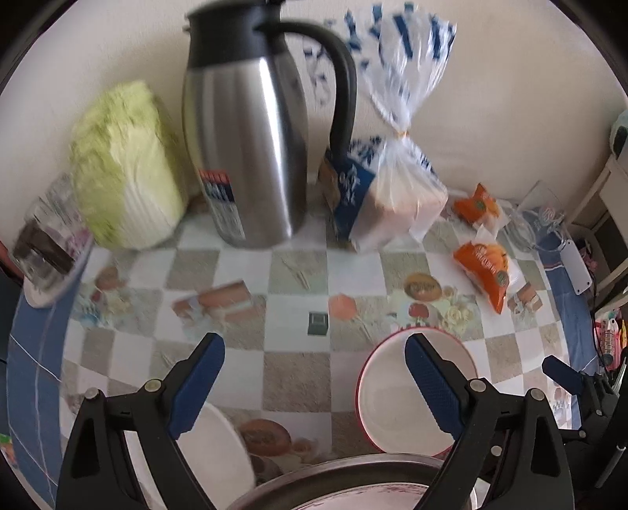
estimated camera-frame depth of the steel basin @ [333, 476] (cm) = 12.3
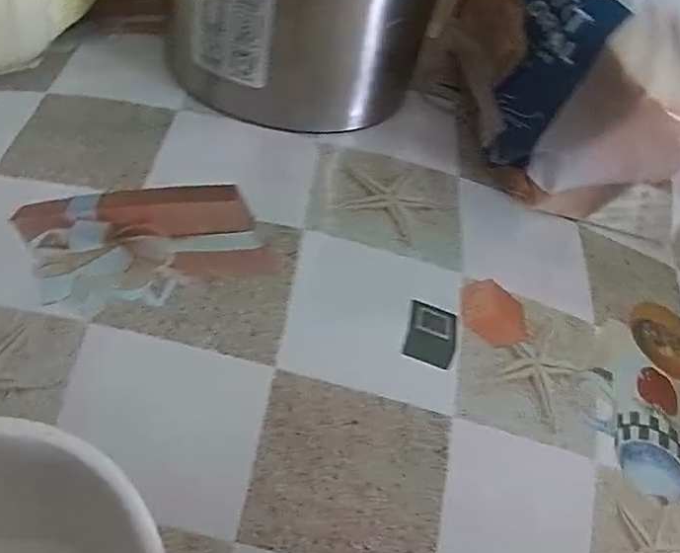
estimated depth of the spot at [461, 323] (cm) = 23.8
